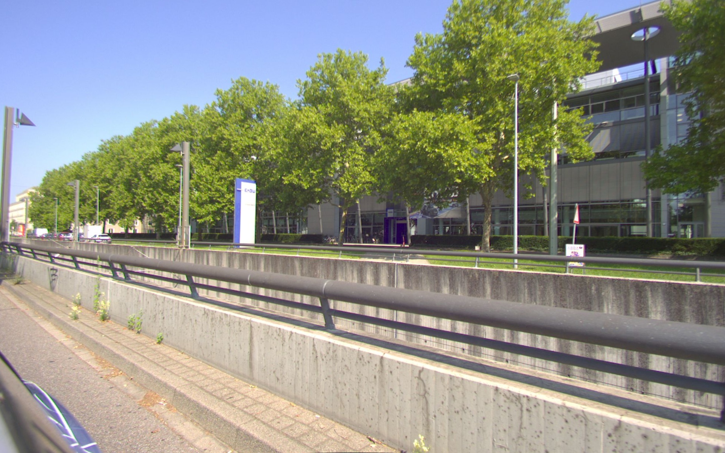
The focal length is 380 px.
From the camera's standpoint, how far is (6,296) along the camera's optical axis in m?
9.13

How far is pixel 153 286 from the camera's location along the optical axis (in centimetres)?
2421

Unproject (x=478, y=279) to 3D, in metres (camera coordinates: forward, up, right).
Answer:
(10.03, -1.40, 3.24)

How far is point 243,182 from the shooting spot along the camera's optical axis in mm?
33292

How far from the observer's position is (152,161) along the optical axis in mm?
46681

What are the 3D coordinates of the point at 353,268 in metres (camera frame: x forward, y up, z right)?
(12.93, -1.44, -0.11)

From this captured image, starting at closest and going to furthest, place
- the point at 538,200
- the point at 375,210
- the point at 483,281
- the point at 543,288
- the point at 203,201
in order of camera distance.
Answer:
1. the point at 543,288
2. the point at 483,281
3. the point at 203,201
4. the point at 538,200
5. the point at 375,210

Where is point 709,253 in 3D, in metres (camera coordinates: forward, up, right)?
(23.07, -1.65, 21.59)

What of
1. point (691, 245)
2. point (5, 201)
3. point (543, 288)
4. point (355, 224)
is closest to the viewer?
point (543, 288)

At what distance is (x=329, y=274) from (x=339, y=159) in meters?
17.4

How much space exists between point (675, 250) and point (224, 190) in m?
35.6

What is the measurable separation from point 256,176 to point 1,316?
35.7m

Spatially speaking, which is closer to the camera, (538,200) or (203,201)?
(203,201)

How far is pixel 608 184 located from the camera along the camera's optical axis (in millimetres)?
37515

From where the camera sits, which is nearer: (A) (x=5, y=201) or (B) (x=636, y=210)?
(A) (x=5, y=201)

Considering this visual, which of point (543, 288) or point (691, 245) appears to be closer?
point (543, 288)

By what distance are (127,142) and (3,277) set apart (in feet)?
217

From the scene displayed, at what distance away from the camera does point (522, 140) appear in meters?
20.5

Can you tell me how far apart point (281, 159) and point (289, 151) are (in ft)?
9.45

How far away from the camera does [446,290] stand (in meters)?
10.6

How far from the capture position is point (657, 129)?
35.1m

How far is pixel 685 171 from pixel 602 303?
13.8 m

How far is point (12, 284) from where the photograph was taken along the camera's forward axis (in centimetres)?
985
